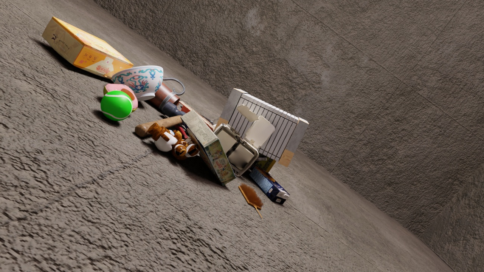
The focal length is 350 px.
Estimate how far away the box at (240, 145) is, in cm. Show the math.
Edges: (274, 126), (233, 170)
True span across the line of sight ≈ 17.3 cm
Span in the image = sqrt((274 - 233)^2 + (170 - 126)^2) = 60 px
Distance = focal length * true span / span in the image = 350 * 17.3 / 60 = 100.9 cm
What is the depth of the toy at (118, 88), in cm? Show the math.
Edges: (105, 85), (138, 105)
True span across the line of sight ≈ 9.5 cm
Span in the image = sqrt((138 - 105)^2 + (105 - 85)^2) = 39 px
Distance = focal length * true span / span in the image = 350 * 9.5 / 39 = 85.3 cm
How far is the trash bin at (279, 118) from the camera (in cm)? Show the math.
Edges: (223, 107), (299, 144)
True span across the line of sight ≈ 26.4 cm
Span in the image = sqrt((299 - 223)^2 + (144 - 107)^2) = 85 px
Distance = focal length * true span / span in the image = 350 * 26.4 / 85 = 108.7 cm
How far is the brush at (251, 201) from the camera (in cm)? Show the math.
Edges: (239, 185), (262, 218)
True span across the line of sight ≈ 10.1 cm
Span in the image = sqrt((262 - 239)^2 + (218 - 185)^2) = 40 px
Distance = focal length * true span / span in the image = 350 * 10.1 / 40 = 88.4 cm
